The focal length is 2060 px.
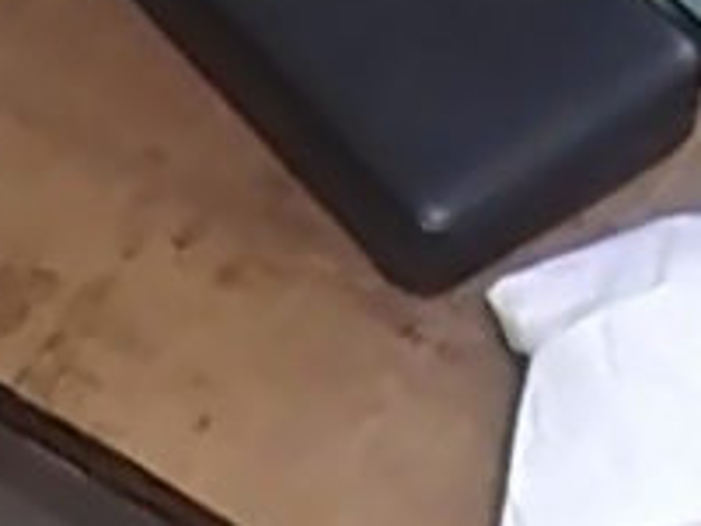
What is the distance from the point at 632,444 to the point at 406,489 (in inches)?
1.68

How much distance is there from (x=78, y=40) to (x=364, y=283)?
8.5 centimetres

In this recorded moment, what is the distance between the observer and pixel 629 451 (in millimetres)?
343

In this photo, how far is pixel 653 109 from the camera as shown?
391 millimetres

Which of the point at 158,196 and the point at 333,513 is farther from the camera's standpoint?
the point at 158,196

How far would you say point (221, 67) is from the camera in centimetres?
41.0

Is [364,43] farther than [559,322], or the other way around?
[364,43]

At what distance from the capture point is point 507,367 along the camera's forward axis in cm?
37.1

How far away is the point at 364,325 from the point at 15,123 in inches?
3.19

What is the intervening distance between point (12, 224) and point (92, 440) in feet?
0.163

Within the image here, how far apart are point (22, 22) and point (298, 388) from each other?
105 millimetres

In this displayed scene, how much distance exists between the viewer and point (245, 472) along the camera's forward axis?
35.9 centimetres

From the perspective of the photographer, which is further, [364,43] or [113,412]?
[364,43]

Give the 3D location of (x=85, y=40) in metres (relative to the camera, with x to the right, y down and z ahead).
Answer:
(-0.054, -0.046, 0.423)

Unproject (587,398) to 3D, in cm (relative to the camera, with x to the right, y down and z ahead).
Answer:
(4.0, 2.3, 34.8)

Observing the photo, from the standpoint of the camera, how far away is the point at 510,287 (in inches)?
14.57

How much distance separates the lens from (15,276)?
0.382 metres

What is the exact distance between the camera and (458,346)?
0.376 metres

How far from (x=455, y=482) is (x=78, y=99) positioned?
111 mm

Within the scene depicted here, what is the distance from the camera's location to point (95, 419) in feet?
1.194

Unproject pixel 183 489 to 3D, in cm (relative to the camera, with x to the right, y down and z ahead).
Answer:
(-2.9, 3.9, 35.8)
